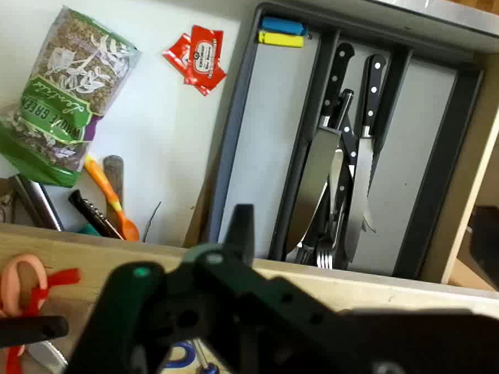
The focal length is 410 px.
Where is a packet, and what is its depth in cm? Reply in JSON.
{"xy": [61, 100], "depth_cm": 49.5}
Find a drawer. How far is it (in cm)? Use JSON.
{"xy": [171, 147], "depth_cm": 57.7}
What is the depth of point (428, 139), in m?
0.64
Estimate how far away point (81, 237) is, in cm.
41.7
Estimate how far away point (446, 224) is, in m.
0.62
